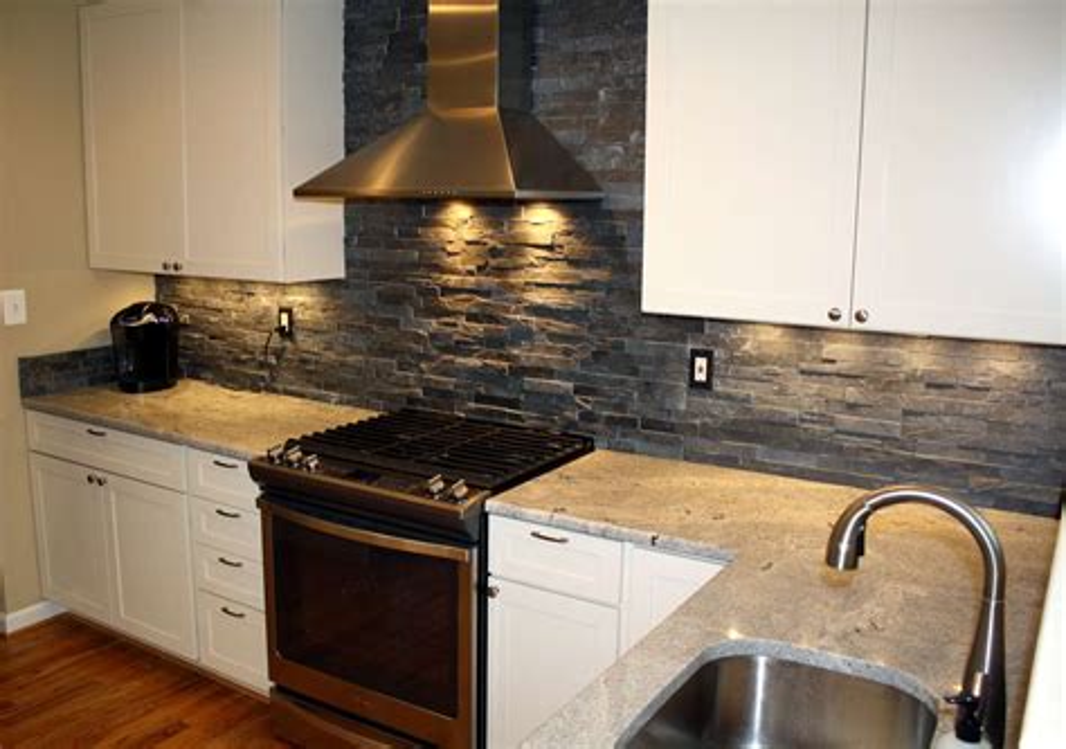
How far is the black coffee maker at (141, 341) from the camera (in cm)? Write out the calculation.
Endpoints: (145, 301), (145, 392)
Actual span ≈ 33.7 cm
Span in the image = 392 - 301 = 91 px
Focal length ≈ 990 px
Depth = focal length · actual span / span in the image = 990 · 33.7 / 91 = 366.6 cm
